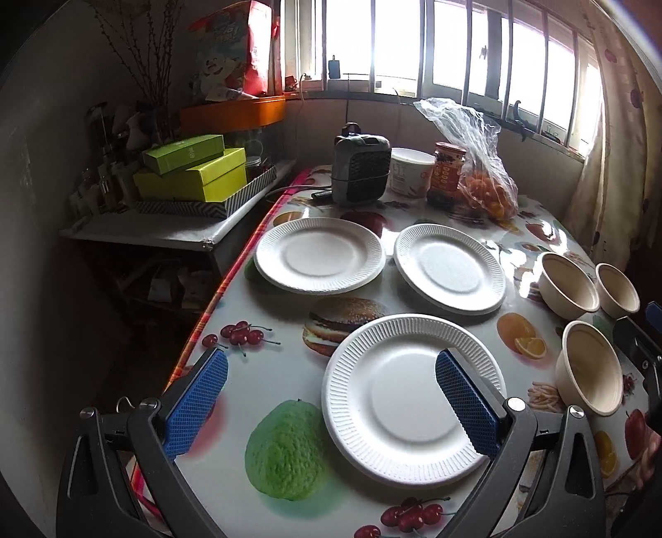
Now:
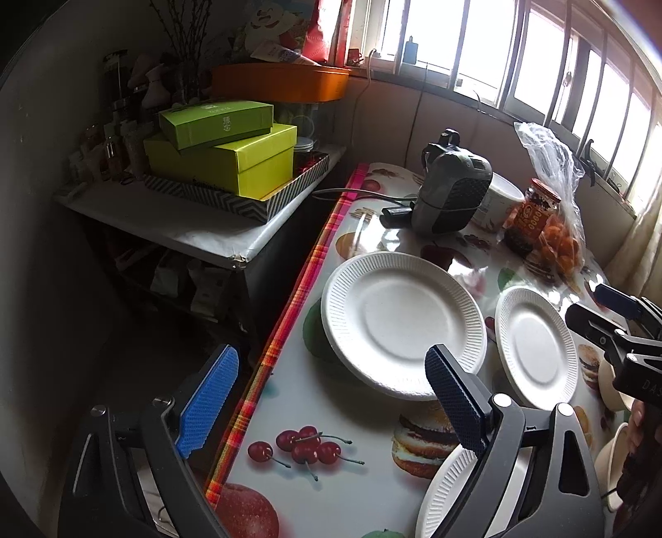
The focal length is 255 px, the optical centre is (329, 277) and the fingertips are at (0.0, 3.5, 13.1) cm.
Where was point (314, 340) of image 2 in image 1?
[252, 274]
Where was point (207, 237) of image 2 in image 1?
[186, 233]
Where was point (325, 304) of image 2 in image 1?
[256, 252]
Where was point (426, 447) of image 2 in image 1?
[332, 334]
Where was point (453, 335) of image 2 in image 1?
[357, 260]
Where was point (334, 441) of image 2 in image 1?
[259, 329]
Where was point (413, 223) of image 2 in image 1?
[334, 199]
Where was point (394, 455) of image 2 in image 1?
[304, 338]
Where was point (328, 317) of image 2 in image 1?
[258, 256]
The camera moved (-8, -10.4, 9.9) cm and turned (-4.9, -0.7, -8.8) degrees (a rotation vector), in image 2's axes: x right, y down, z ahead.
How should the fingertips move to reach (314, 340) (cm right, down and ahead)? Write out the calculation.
Same point in image 1: (252, 274)
Lens distortion: small
Without the rotation = (252, 274) rotated by (4.9, 0.7, 8.8) degrees = (258, 241)
Parallax in y = 241 − 340 = -99 px
Pixels from centre = 241 − 277 = -36 px
Depth = (focal length × move down − pixels from centre × move ahead) / parallax = (255 × (-10.4) − (-36) × 9.9) / (-99) = (-2652 − (-356.4)) / (-99) = -2295.6 / (-99) = 23.2 cm
Right of the camera = (x − centre x) × depth / focal length = (314 − 329) × 23.2 / 255 = -1.4 cm
Down from the camera = (y − centre y) × depth / focal length = (340 − 277) × 23.2 / 255 = 5.7 cm
From the fingertips = (right, down, depth) − fingertips = (-1.4, 5.7, 23.2) − (0.0, 3.5, 13.1) = (-1.4, 2.2, 10.1) cm
Would closing now pinch that exact spot? no
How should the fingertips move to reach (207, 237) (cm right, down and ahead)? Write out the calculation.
Same point in image 1: (186, 233)
Lens distortion: too large to triangulate
Depth by eye ≈ 31.4 cm
Right of the camera ≈ -16.5 cm
Down from the camera ≈ -5.4 cm
From the fingertips = (right, down, depth) − fingertips = (-16.5, -5.4, 31.4) − (0.0, 3.5, 13.1) = (-16.5, -8.9, 18.3) cm
Would closing now pinch that exact spot? no
